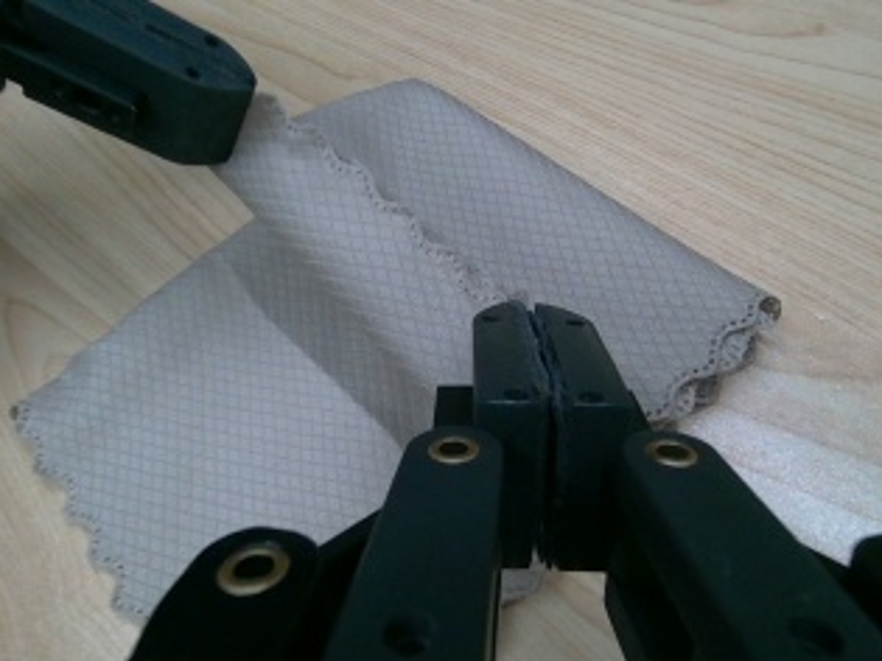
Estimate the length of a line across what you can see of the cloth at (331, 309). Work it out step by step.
Physical size ≈ 16.1 cm
Opposite edges: (18, 426), (613, 205)
Size in pixels = √((613 - 18)² + (426 - 205)²) = 635 px
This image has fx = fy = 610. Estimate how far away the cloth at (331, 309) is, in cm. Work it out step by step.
Distance from the camera = focal length × physical size / size in pixels = 610 × 16.1 / 635 = 15.5 cm
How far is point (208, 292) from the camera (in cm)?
16.9
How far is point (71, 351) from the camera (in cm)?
17.0
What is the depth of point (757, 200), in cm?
15.8
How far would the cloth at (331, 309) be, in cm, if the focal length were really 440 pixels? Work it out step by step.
Distance from the camera = focal length × physical size / size in pixels = 440 × 16.1 / 635 = 11.2 cm
